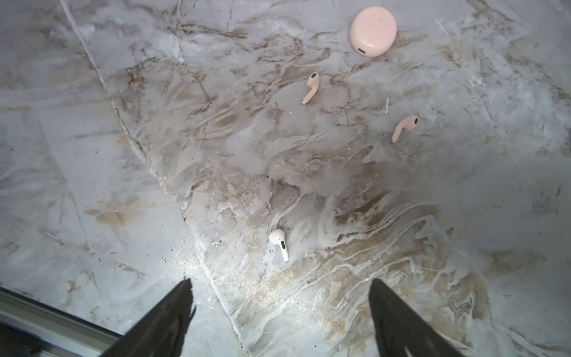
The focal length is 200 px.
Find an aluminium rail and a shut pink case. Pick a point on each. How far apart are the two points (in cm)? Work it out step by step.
Aluminium rail: pixel (46, 311), depth ≈ 20.9 cm
Shut pink case: pixel (373, 30), depth ≈ 21.6 cm
Difference across the image ≈ 44.5 cm
Depth difference = 21.6 - 20.9 = 0.7 cm
Total distance = sqrt(difference across the image^2 + depth difference^2) = sqrt(44.5^2 + 0.7^2) = 44.5 cm
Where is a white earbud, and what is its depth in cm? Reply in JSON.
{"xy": [279, 241], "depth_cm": 20.3}
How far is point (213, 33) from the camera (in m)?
0.235
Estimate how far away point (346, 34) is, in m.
0.236
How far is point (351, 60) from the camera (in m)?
0.233
